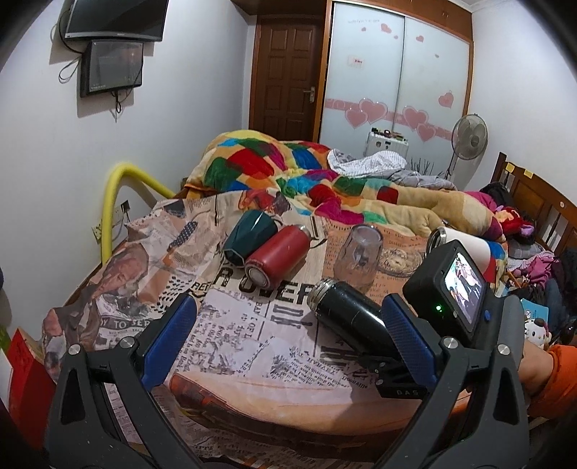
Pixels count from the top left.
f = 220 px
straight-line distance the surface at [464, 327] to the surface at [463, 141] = 1.934 m
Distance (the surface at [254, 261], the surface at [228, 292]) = 0.070 m
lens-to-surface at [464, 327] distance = 0.100 m
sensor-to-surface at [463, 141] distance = 1.275 m
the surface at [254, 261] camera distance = 0.305 m
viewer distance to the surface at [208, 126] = 1.887 m
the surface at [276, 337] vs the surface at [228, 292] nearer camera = the surface at [276, 337]
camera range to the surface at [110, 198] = 0.881 m
